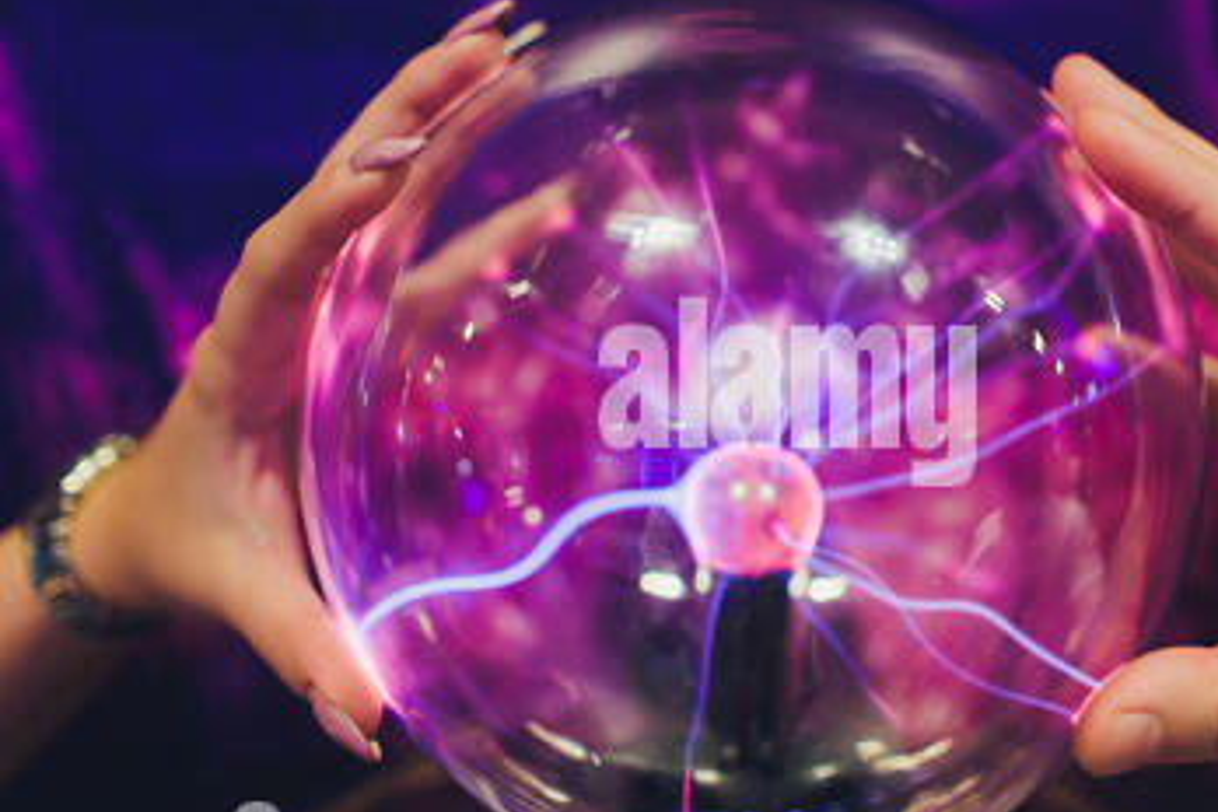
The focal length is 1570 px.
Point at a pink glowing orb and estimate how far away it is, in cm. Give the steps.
Pixel: (750, 439)
Endpoints: (449, 768), (1051, 117)
Size in the image = sqrt((1051 - 449)^2 + (768 - 117)^2) = 887 px
Physical size ≈ 18.5 cm
Distance from the camera = focal length * physical size / size in the image = 1570 * 18.5 / 887 = 32.7 cm
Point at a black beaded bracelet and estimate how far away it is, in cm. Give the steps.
Pixel: (57, 547)
Endpoints: (75, 463), (82, 635)
Size in the image = sqrt((82 - 75)^2 + (635 - 463)^2) = 172 px
Physical size ≈ 5.0 cm
Distance from the camera = focal length * physical size / size in the image = 1570 * 5.0 / 172 = 45.6 cm
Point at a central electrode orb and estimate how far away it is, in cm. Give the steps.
Pixel: (750, 509)
Endpoints: (680, 505), (824, 512)
Size in the image = sqrt((824 - 680)^2 + (512 - 505)^2) = 144 px
Physical size ≈ 2.9 cm
Distance from the camera = focal length * physical size / size in the image = 1570 * 2.9 / 144 = 31.6 cm
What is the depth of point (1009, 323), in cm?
32.7
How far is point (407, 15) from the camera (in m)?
0.49
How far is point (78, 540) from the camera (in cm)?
45.5
